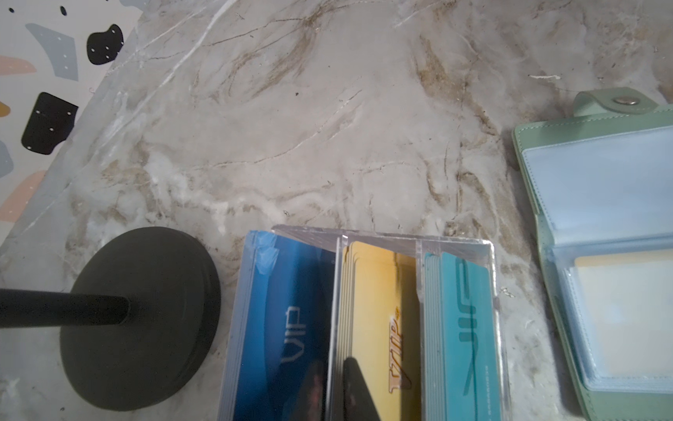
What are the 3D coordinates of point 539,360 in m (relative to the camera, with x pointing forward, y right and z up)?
(0.138, 0.109, -0.075)

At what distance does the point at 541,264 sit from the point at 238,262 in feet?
0.625

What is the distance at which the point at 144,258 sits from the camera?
7.07 inches

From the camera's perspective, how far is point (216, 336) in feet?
0.557

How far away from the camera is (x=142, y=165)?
228 mm

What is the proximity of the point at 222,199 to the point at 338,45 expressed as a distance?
6.10 inches

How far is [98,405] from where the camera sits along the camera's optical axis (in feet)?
0.503

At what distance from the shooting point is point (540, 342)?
0.141m

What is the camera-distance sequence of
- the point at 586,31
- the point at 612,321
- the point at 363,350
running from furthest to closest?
the point at 586,31 → the point at 612,321 → the point at 363,350

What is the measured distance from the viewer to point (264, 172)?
0.671 ft

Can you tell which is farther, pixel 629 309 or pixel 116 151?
pixel 116 151

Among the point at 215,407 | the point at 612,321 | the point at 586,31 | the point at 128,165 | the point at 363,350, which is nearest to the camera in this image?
the point at 363,350

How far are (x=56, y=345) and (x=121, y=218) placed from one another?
9.7cm

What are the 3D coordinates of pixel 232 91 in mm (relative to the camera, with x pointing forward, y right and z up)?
(237, -92, 98)

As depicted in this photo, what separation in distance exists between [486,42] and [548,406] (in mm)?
225

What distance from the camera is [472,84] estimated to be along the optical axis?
0.198 m

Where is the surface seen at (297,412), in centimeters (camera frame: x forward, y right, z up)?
(6.7, -1.1, -5.1)

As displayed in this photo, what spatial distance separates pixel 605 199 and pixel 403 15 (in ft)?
0.628

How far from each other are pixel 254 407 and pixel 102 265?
168 mm

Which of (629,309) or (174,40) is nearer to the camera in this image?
(629,309)

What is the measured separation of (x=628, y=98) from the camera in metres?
0.144

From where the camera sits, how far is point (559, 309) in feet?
0.460

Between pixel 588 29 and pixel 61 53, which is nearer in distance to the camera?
pixel 588 29
